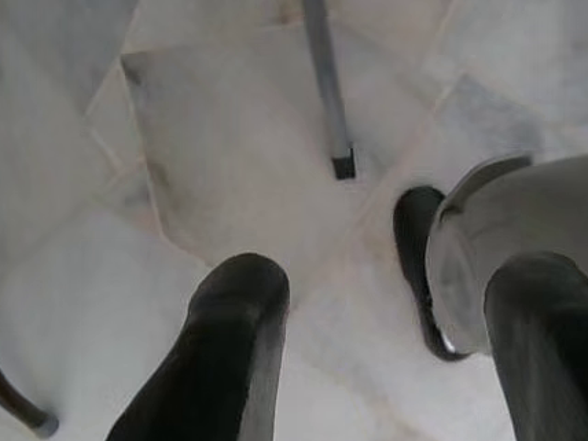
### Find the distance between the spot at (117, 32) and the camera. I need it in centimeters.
Roughly 59.7 centimetres.

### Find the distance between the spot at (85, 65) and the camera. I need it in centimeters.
Roughly 60.2 centimetres.

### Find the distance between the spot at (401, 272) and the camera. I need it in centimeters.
Roughly 56.3 centimetres.

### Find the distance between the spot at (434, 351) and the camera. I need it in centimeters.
Roughly 55.5 centimetres.

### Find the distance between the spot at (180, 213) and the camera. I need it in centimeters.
Roughly 59.3 centimetres.

